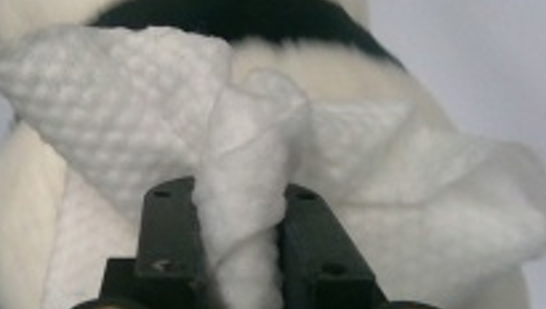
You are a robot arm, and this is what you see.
[request] How far is the white embossed wipe cloth at (246, 131) from me, looking through this camera (centimetres)? Return JSON.
[reply] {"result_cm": 10.3}
[request] Which is further into the scene, the spot at pixel (73, 185) or the spot at pixel (470, 62)? Return JSON.
[reply] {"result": "spot at pixel (470, 62)"}
[request] Estimate depth: the spot at pixel (214, 65). (in centimetres) Return JSON.
[reply] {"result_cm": 12.1}
[request] camera-to-spot at pixel (507, 54) minus camera-to-spot at pixel (470, 193) (centimetres)? Return JSON.
[reply] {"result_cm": 17.8}
[request] What depth would a depth sensor at the camera report for the spot at pixel (81, 46) (centimetres)? Return JSON.
[reply] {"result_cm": 11.5}
[request] what's the real distance the spot at pixel (470, 62) to the white embossed wipe cloth at (246, 131)
(in centimetres) Return JSON.
[reply] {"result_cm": 22.3}
[request] Tell me the distance between the camera and the spot at pixel (187, 259). (in centimetres) Return JSON.
[reply] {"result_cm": 7.7}
